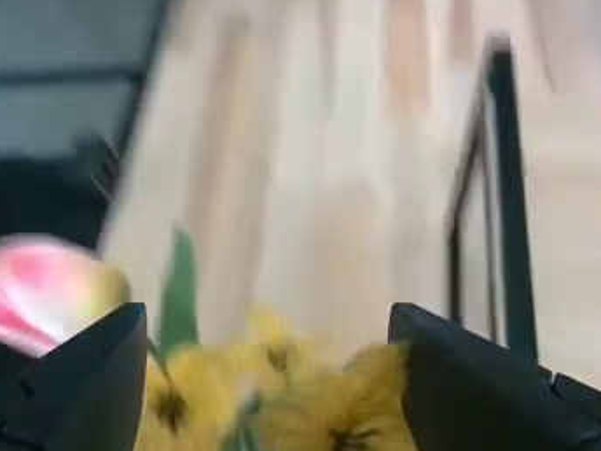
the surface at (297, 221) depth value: 0.479 m
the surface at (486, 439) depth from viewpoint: 0.078 m
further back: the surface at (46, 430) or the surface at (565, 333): The surface at (565, 333)
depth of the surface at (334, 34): 0.593 m
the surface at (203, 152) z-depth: 0.529 m
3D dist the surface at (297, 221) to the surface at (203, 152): 0.120 m
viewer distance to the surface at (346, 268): 0.452 m
